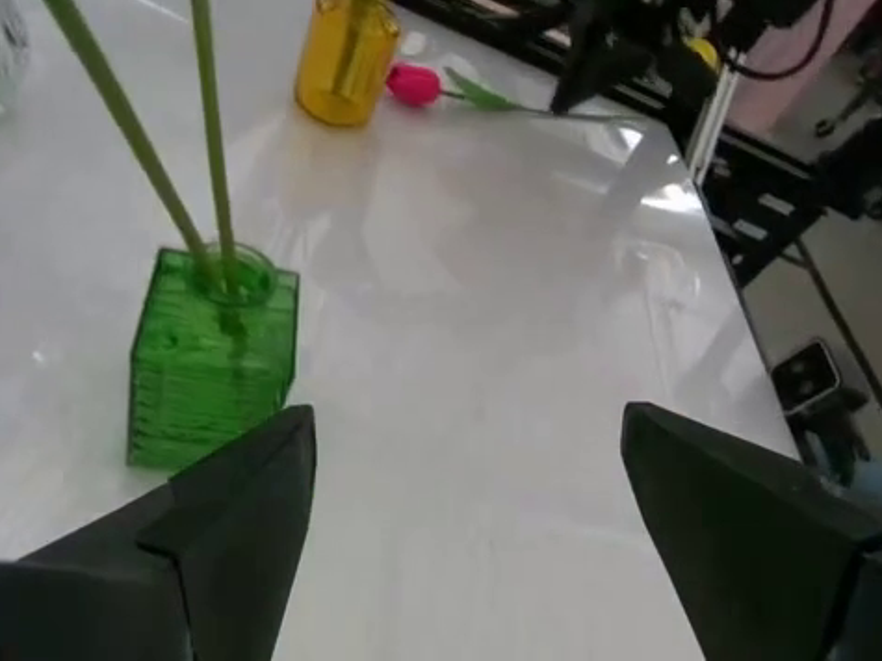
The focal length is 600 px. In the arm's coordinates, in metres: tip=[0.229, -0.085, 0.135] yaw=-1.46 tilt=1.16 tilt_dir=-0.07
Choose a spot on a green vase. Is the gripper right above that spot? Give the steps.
Green vase: at (212, 355)
Where the gripper would land: (274, 660)
Offset right in the picture ≈ -0.048 m
Offset up in the picture ≈ 0.066 m
Picture right, in the arm's axes = (cos(yaw), sin(yaw)) = (cos(-1.46), sin(-1.46)) = (0.111, -0.994)
Picture up, in the arm's axes = (-sin(yaw), cos(yaw)) = (0.994, 0.111)
Move = offset right × picture right + offset up × picture up = -0.048 × (0.111, -0.994) + 0.066 × (0.994, 0.111) = (0.060, 0.055) m
New position = tip + move = (0.229, -0.085) + (0.060, 0.055) = (0.289, -0.030) m
Distance to move = √(0.060² + 0.055²) = 0.081 m
Lined up (within 0.02 m)? 0.081 ≥ 0.02, so no
